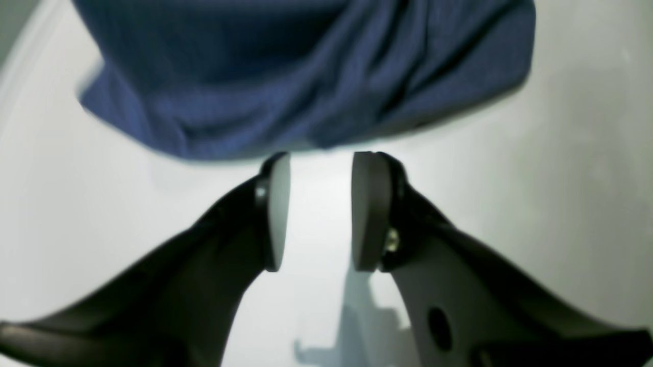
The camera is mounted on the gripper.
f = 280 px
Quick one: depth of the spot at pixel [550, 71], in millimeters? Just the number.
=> 186
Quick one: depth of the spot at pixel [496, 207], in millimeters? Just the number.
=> 185
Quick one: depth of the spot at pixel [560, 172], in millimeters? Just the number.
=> 176
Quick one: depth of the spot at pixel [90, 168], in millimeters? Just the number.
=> 294
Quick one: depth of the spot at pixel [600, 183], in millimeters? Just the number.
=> 170
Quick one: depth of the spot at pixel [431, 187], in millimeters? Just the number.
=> 198
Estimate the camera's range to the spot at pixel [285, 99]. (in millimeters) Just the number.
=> 217
